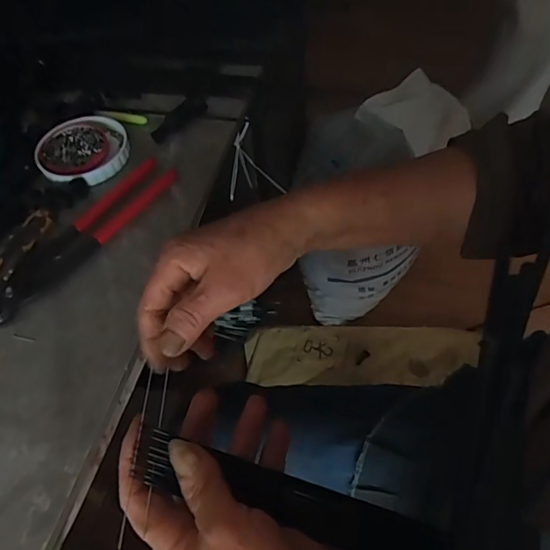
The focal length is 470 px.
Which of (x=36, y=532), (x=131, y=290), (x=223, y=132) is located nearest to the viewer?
(x=36, y=532)

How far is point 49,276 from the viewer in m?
0.395

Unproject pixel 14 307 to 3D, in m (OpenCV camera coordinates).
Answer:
(-0.211, 0.027, 0.378)

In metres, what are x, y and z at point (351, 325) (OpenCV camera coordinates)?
(0.199, 0.131, 1.214)

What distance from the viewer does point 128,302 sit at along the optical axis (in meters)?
0.370

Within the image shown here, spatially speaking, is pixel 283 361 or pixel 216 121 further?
pixel 283 361

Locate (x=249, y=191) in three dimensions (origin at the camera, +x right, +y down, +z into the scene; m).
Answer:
(-0.048, -0.158, 0.887)

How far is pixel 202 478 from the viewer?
0.250 meters

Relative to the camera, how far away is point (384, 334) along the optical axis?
118.7 cm

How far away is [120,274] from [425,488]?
1.071ft

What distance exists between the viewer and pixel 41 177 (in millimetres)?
450

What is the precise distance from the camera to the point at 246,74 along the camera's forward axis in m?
0.542

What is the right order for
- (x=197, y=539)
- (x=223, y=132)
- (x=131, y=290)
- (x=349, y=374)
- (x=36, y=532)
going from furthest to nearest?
1. (x=349, y=374)
2. (x=223, y=132)
3. (x=131, y=290)
4. (x=36, y=532)
5. (x=197, y=539)

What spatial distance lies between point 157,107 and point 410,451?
443mm

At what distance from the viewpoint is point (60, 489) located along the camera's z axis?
29.5 centimetres

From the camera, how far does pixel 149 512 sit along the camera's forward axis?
0.817 feet

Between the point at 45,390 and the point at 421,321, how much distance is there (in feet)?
3.317

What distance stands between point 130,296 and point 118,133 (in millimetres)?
214

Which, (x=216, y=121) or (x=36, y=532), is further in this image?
(x=216, y=121)

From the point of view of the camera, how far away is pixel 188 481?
25.6cm

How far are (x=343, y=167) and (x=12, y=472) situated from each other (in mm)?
849

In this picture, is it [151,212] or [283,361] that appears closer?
[151,212]

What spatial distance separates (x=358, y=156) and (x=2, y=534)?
85.2 cm
